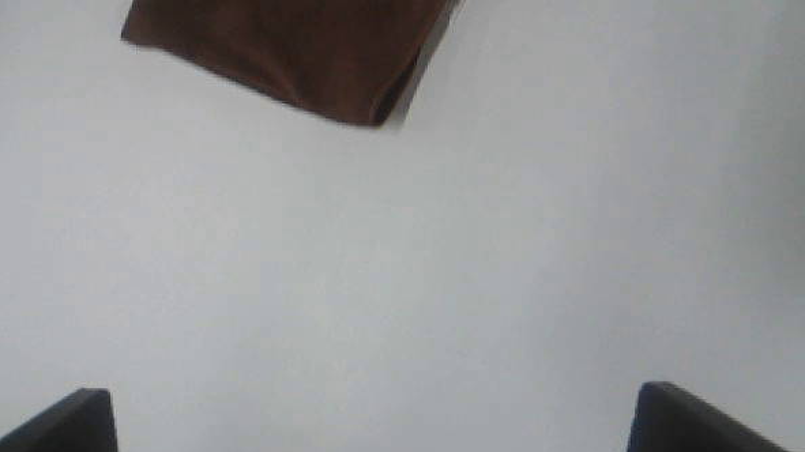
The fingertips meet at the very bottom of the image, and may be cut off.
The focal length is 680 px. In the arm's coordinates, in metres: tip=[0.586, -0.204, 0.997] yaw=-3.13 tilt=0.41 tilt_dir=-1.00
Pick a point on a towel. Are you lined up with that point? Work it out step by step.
Towel: pixel (293, 26)
Where the gripper would land: (464, 311)
Error right in the picture: about -0.094 m
Error up in the picture: about 0.154 m
Picture right, in the arm's axes = (cos(yaw), sin(yaw)) = (cos(-3.13), sin(-3.13)) = (-1.000, -0.012)
Picture up, in the arm's axes = (-sin(yaw), cos(yaw)) = (0.012, -1.000)
Move = error right * picture right + error up * picture up = -0.094 * (-1.000, -0.012) + 0.154 * (0.012, -1.000) = (0.096, -0.153) m
New position = tip + move = (0.586, -0.204) + (0.096, -0.153) = (0.682, -0.357) m
Length of the move = sqrt(0.096^2 + (-0.153)^2) = 0.181 m
Lined up (within 0.02 m)? 0.181 >= 0.02, so no
